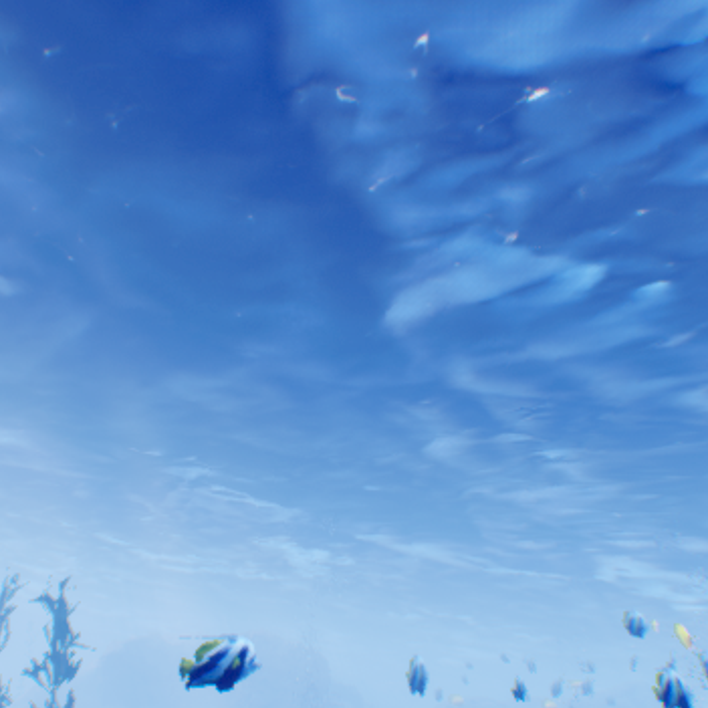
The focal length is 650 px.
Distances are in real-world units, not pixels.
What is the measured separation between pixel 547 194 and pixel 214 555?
27.8m

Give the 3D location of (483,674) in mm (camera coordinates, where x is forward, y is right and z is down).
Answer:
(71297, 14401, 36578)

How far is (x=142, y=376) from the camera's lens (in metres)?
15.4

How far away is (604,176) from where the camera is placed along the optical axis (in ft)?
31.1

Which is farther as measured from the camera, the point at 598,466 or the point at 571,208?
the point at 598,466

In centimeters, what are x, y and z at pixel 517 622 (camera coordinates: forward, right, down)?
(3954, 992, 1674)

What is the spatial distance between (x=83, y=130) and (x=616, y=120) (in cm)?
697

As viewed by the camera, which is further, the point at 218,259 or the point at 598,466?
the point at 598,466

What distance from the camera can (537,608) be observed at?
3506 centimetres

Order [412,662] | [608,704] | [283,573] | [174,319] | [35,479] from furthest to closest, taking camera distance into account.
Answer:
1. [608,704]
2. [283,573]
3. [35,479]
4. [174,319]
5. [412,662]

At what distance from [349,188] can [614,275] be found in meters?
4.55

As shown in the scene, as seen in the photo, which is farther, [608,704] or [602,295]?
[608,704]

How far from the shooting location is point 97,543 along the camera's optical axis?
108 ft

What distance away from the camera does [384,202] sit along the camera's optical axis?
33.1ft

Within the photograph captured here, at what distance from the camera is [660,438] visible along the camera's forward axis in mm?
16085

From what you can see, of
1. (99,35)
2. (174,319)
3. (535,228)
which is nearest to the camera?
(99,35)

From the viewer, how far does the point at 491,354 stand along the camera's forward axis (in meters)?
13.4

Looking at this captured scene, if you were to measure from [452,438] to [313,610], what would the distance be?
32.4m

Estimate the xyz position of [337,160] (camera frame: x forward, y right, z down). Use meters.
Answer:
(9.43, -0.29, -2.61)

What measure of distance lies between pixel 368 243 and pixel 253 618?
48.9 metres

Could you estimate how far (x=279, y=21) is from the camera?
7778mm

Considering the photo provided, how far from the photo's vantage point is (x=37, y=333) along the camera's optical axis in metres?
14.1

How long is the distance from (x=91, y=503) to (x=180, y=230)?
19.2 m
